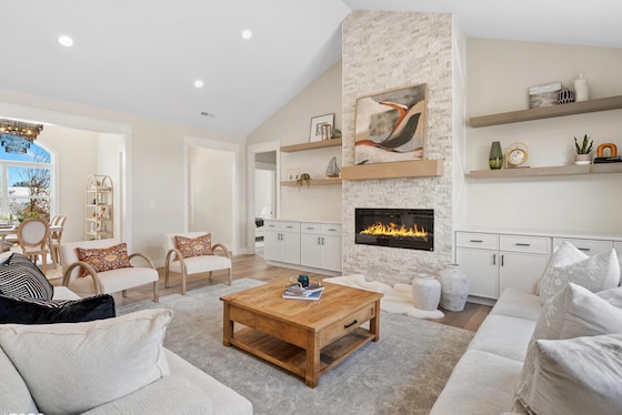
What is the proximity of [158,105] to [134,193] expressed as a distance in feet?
5.01

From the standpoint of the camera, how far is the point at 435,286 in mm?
3578

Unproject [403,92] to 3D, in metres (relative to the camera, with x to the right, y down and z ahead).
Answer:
(1.23, -1.54, 4.35)

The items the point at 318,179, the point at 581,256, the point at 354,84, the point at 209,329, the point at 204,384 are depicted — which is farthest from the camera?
the point at 318,179

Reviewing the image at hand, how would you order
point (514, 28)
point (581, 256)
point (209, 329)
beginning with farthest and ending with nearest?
point (514, 28) > point (209, 329) > point (581, 256)

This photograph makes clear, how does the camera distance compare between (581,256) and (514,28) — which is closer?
(581,256)

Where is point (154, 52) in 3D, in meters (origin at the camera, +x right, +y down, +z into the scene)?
(-2.12, -2.10, 4.27)

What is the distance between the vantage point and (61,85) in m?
4.23

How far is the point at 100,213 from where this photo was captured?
641 centimetres

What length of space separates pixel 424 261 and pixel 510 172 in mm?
1491

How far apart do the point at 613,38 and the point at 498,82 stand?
1.11 meters

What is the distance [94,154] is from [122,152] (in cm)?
267

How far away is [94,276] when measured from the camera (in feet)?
10.3

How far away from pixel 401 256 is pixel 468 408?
10.6 feet

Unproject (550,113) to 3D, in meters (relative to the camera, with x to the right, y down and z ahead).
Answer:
(2.75, -1.08, 3.81)

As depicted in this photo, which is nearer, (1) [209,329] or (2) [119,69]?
(1) [209,329]

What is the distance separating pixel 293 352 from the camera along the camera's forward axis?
247 centimetres

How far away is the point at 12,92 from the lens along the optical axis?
13.2 ft

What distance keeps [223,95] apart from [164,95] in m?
0.98

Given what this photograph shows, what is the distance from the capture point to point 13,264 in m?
1.99

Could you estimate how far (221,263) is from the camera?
4.33 metres

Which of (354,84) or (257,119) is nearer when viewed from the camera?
(354,84)

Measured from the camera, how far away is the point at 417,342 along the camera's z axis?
2845 millimetres
